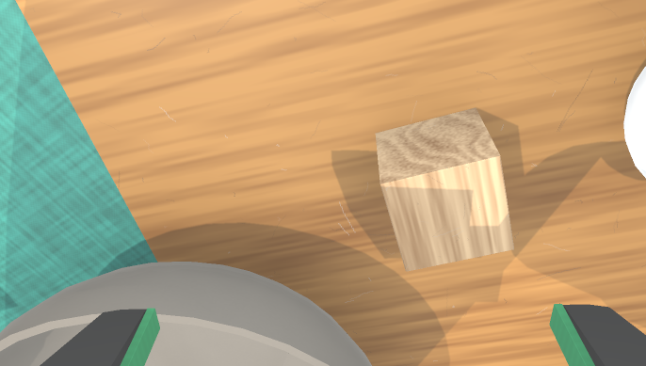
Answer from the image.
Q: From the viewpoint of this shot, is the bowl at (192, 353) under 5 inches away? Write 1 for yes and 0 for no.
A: 0
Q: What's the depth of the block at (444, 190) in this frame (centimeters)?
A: about 15.9 centimeters
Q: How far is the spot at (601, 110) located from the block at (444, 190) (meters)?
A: about 0.070 meters
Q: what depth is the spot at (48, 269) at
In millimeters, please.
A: about 233 millimeters
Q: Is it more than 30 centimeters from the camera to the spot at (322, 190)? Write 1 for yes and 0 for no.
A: 0
